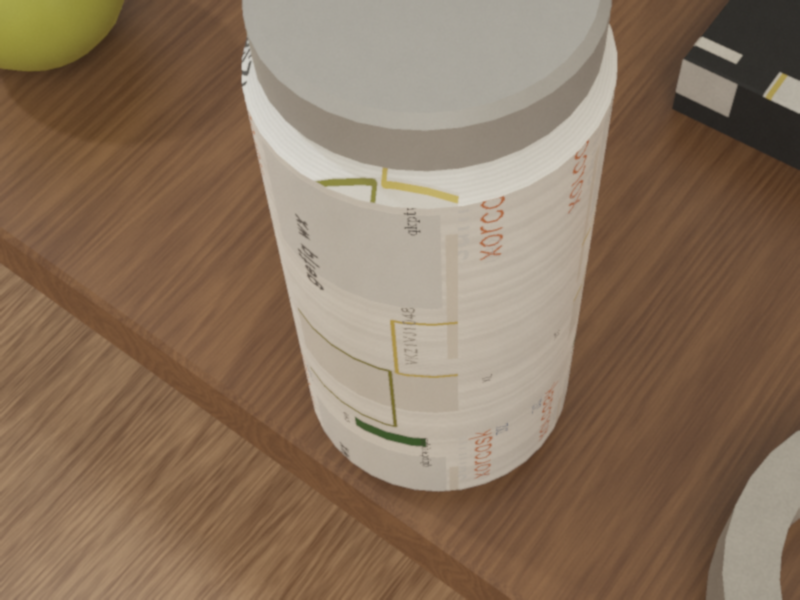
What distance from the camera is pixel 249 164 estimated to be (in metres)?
0.392

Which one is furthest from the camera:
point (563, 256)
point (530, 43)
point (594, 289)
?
point (594, 289)

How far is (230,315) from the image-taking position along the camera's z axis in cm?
36.2

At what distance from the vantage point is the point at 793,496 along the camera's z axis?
0.985ft

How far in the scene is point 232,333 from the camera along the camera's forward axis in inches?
14.14

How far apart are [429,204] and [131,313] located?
17.2 centimetres

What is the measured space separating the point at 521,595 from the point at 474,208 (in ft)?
0.442

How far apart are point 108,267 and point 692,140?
0.187m

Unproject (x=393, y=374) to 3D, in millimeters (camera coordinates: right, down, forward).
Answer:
(-1, 16, 272)

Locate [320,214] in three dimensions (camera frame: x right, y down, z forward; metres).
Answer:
(-0.015, -0.016, 0.229)

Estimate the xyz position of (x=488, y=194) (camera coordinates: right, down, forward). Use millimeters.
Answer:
(16, -19, 217)

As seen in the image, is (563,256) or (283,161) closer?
(283,161)

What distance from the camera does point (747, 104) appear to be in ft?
1.224

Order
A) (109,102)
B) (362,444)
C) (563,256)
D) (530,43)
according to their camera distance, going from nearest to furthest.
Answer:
(530,43) → (563,256) → (362,444) → (109,102)

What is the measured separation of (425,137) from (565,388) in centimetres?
13.7

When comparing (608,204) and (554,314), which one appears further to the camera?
(608,204)

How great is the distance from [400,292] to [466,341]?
0.94 inches

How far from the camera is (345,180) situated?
0.716 feet

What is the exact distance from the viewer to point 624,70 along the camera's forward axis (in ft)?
1.332

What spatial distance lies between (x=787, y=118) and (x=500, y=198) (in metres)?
0.183

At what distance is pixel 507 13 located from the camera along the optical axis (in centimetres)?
21.3

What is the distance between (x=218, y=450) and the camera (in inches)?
49.47

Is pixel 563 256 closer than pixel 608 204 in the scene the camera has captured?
Yes
